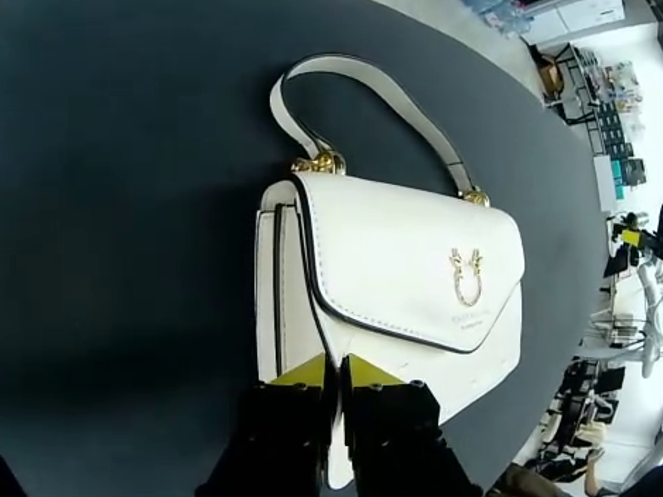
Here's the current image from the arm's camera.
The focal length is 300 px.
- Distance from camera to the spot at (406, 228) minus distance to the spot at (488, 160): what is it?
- about -15.1 centimeters
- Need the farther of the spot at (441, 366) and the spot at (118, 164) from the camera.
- the spot at (441, 366)
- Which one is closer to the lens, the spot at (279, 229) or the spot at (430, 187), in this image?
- the spot at (279, 229)
